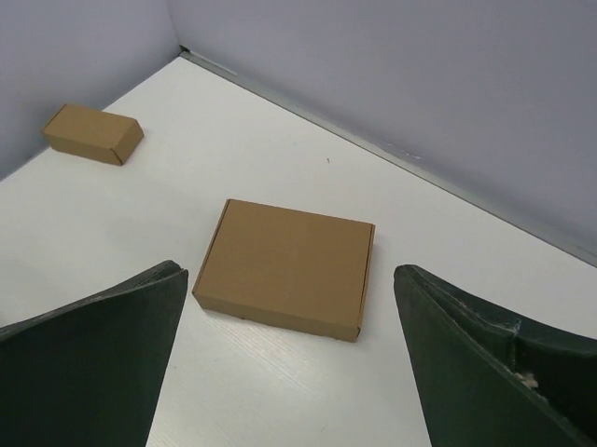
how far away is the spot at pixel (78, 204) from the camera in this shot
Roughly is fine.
29 inches

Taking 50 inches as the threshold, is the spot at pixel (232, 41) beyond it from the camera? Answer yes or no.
no

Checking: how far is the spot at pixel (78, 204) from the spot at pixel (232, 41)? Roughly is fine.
20 inches

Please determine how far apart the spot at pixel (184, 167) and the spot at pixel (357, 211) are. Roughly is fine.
15 inches

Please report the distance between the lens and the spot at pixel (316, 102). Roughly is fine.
33 inches

